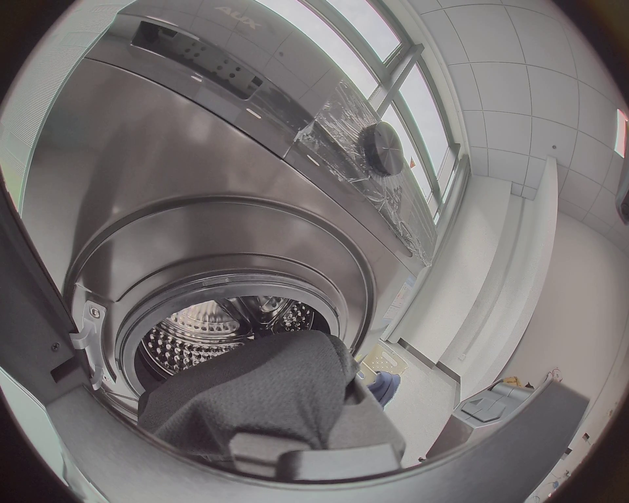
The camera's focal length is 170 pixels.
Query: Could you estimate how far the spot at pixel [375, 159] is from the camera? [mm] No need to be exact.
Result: 149 millimetres.
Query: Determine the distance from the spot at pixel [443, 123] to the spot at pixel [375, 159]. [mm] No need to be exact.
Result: 2561 millimetres.
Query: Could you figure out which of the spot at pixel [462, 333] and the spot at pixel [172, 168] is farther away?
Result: The spot at pixel [462, 333].
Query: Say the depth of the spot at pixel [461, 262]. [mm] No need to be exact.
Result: 1705 millimetres.
